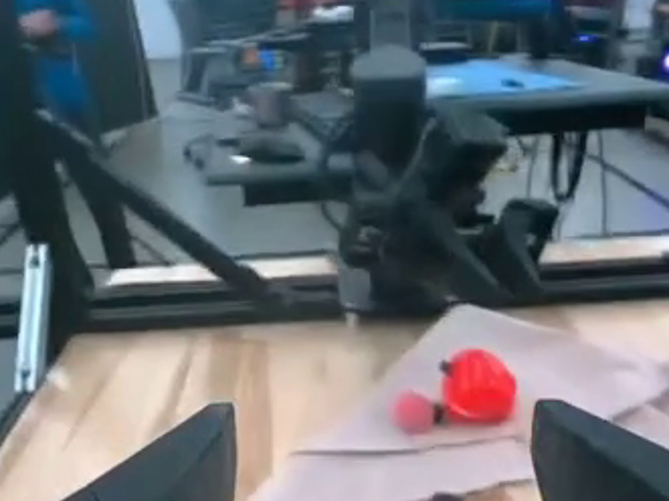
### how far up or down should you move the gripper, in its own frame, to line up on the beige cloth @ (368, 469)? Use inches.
9.0 down

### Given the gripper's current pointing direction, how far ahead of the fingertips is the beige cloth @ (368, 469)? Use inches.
12.8

